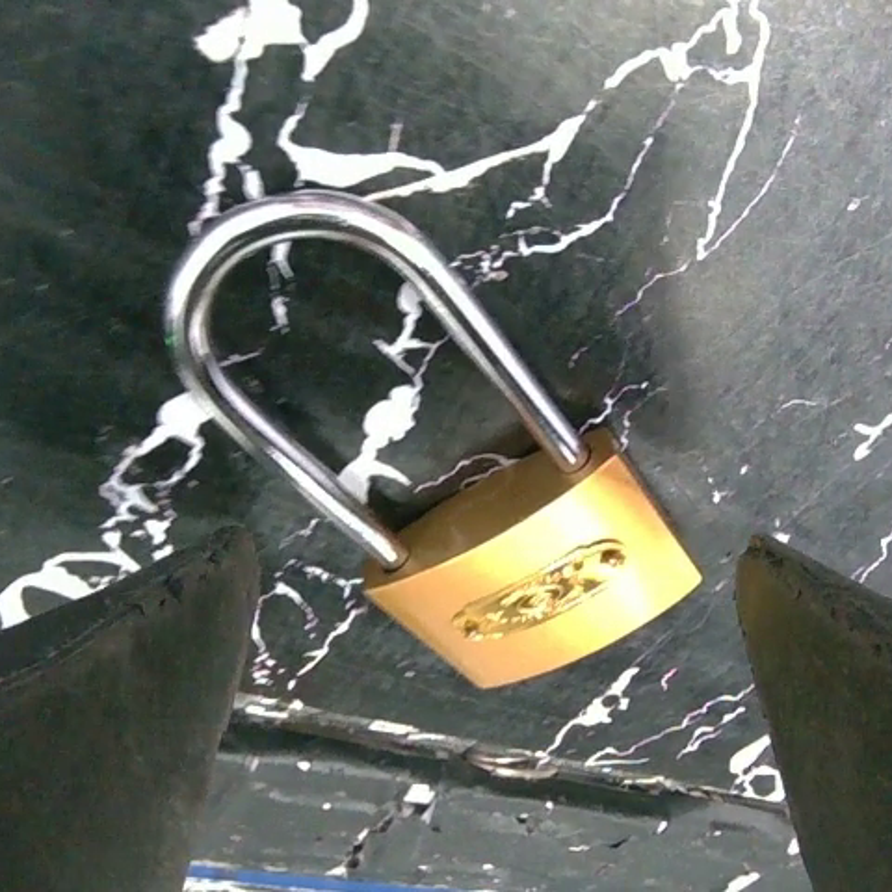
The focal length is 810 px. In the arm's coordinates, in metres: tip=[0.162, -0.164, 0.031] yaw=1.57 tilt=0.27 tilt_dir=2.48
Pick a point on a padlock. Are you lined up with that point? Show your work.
Padlock: at (539, 565)
Spot straight below the gripper: (492, 548)
Error right in the image ≈ 0.009 m
Error up in the image ≈ -0.006 m
Image right, in the arm's axes = (cos(yaw), sin(yaw)) = (cos(1.57), sin(1.57)) = (0.001, 1.000)
Image up, in the arm's axes = (-sin(yaw), cos(yaw)) = (-1.000, 0.001)
Move = error right · image right + error up · image up = 0.009 · (0.001, 1.000) + (-0.006) · (-1.000, 0.001) = (0.006, 0.009) m
Goal = tip + move = (0.162, -0.164) + (0.006, 0.009) = (0.168, -0.155) m
Length of the move = √(0.006² + 0.009²) = 0.011 m
Lined up (within 0.02 m)? 0.011 < 0.02, so yes
